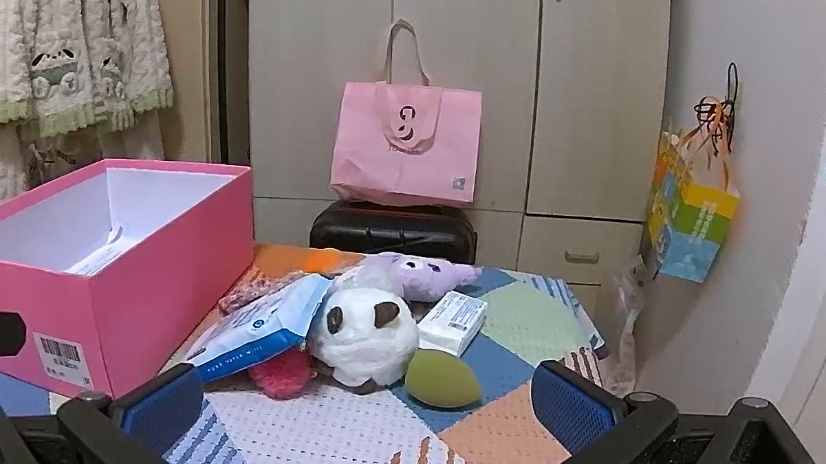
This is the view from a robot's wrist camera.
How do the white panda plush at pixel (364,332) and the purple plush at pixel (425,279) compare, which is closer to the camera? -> The white panda plush.
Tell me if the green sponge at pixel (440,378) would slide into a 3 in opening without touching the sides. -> Yes.
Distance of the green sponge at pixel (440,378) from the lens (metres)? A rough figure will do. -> Approx. 0.34 m.
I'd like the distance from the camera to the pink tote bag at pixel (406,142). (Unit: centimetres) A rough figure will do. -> Approx. 109 cm.
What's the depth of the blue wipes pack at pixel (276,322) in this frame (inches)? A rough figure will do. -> Approx. 13 in.
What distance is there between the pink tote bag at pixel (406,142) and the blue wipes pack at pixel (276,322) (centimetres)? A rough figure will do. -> Approx. 83 cm.
